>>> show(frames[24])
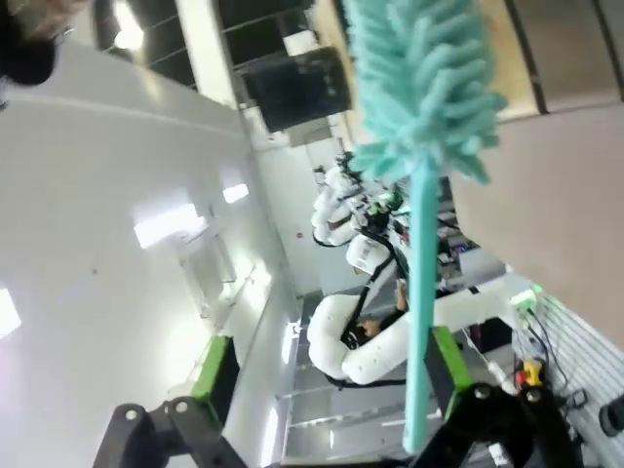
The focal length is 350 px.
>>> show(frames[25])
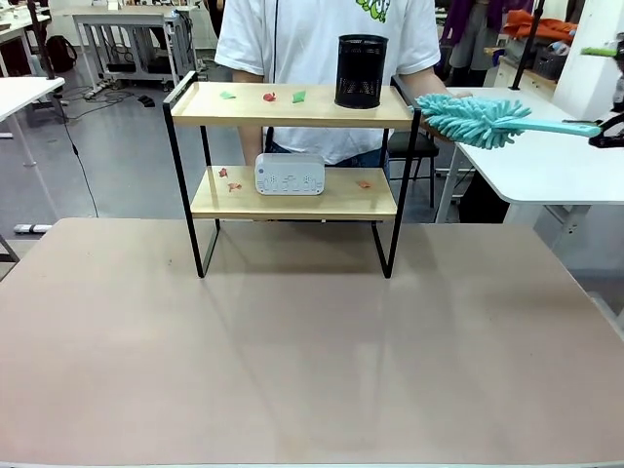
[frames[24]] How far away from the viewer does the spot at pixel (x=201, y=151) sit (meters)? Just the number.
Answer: 4.03
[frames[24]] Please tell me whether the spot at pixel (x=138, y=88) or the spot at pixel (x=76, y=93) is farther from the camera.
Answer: spot at pixel (x=138, y=88)
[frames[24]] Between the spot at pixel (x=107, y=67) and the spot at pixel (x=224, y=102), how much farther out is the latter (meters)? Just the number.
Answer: 3.59
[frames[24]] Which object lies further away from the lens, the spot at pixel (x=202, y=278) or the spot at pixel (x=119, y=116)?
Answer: spot at pixel (x=202, y=278)
